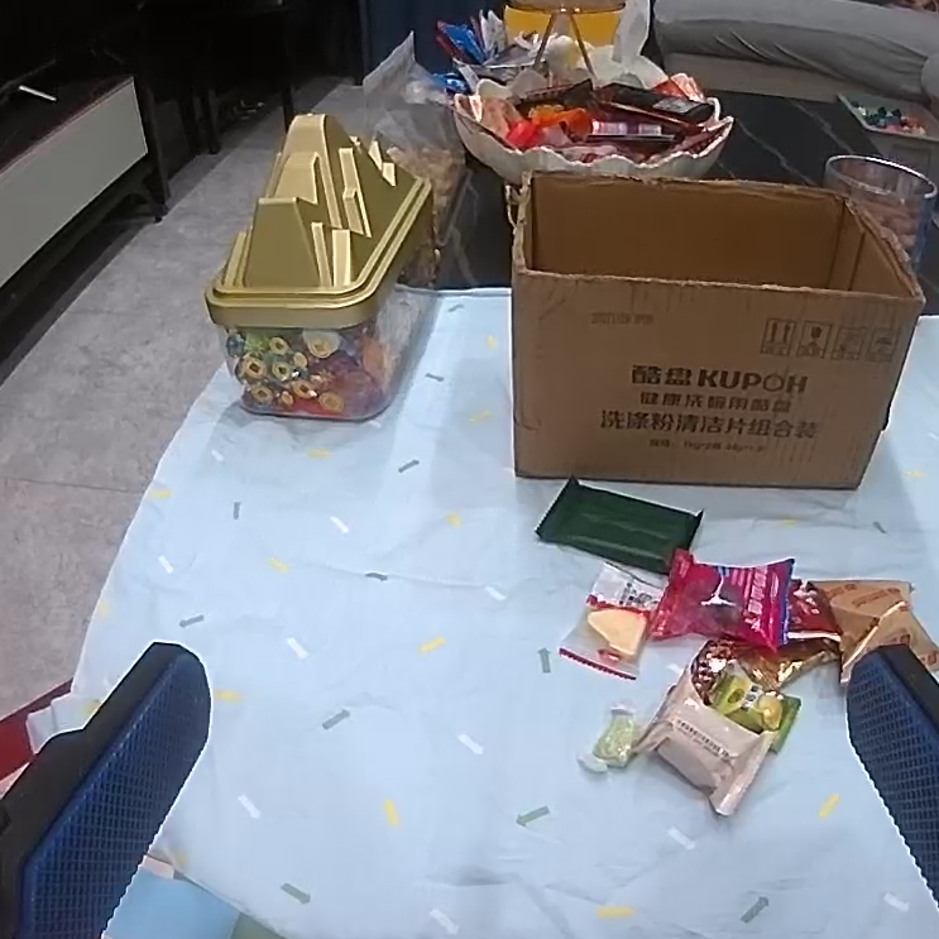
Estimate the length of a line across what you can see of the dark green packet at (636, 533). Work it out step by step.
Real size: about 8.8 cm
Endpoints: (549, 509), (689, 548)
Apparent size = sqrt((689 - 549)^2 + (548 - 509)^2) = 145 px
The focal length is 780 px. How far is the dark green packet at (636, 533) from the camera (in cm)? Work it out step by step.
Depth = focal length * real size / apparent size = 780 * 8.8 / 145 = 47.3 cm
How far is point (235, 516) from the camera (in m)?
0.476
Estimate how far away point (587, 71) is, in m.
0.830
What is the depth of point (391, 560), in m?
0.451
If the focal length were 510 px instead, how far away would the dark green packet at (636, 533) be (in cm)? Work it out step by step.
Depth = focal length * real size / apparent size = 510 * 8.8 / 145 = 31.0 cm
